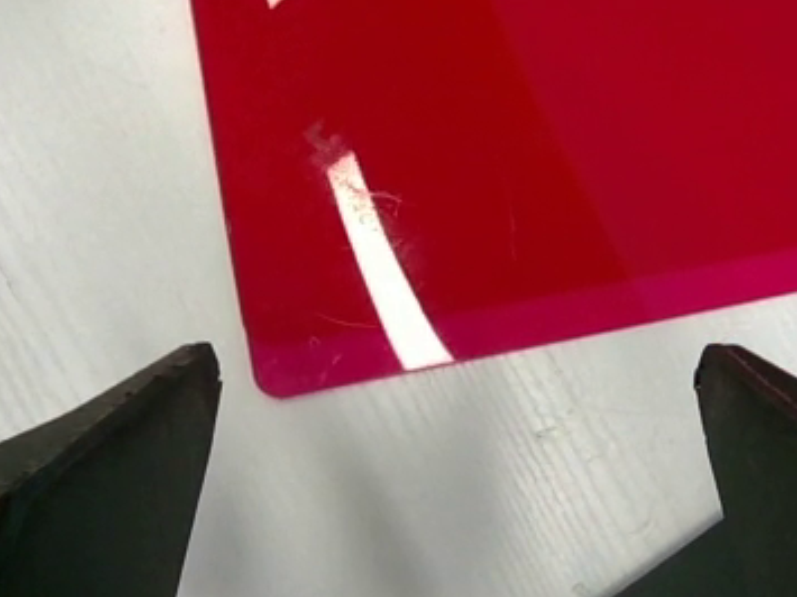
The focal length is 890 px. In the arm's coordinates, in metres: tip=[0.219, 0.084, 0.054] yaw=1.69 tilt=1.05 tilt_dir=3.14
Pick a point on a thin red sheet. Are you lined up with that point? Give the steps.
Thin red sheet: pixel (623, 5)
Going straight down, the gripper lands at: (398, 380)
Gap right in the picture ≈ 0.062 m
Gap up in the picture ≈ 0.102 m
Picture right, in the arm's axes = (cos(yaw), sin(yaw)) = (cos(1.69), sin(1.69)) = (-0.119, 0.993)
Picture up, in the arm's axes = (-sin(yaw), cos(yaw)) = (-0.993, -0.119)
Move = gap right × picture right + gap up × picture up = 0.062 × (-0.119, 0.993) + 0.102 × (-0.993, -0.119) = (-0.109, 0.049) m
Goal = tip + move = (0.219, 0.084) + (-0.109, 0.049) = (0.110, 0.133) m
Distance to move = √((-0.109)² + 0.049²) = 0.120 m
Lined up (within 0.02 m)? 0.120 ≥ 0.02, so no
